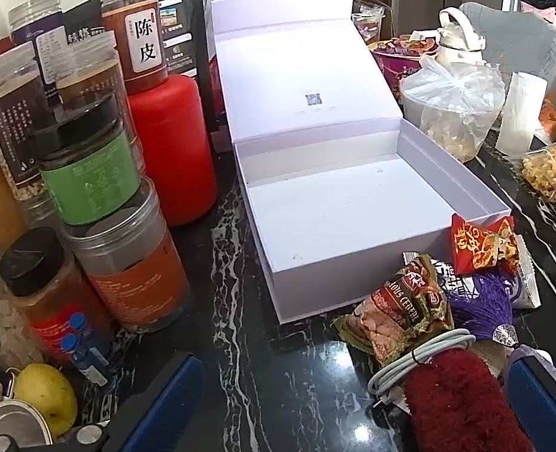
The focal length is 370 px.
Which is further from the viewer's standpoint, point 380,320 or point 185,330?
point 185,330

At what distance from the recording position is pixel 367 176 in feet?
1.444

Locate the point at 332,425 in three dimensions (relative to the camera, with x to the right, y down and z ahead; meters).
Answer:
(0.032, 0.134, 0.220)

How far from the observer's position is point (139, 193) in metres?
0.263

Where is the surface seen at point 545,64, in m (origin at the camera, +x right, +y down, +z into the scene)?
(0.541, -0.361, 0.570)

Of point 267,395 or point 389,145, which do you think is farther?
point 389,145

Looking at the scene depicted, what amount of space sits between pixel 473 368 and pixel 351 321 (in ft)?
0.345

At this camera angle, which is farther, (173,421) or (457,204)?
(457,204)

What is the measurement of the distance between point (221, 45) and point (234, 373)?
0.446m

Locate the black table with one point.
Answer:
[294, 443]

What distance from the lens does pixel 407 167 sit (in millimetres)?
450

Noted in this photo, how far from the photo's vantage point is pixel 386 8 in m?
1.043

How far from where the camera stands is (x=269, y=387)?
0.250 meters

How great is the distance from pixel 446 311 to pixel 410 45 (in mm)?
577

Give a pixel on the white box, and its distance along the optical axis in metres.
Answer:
(354, 209), 0.393 metres

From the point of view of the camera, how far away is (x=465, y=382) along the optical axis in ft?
0.526

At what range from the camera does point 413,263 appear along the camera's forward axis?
25.1cm

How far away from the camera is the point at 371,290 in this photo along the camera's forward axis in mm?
296

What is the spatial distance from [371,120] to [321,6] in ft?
0.756
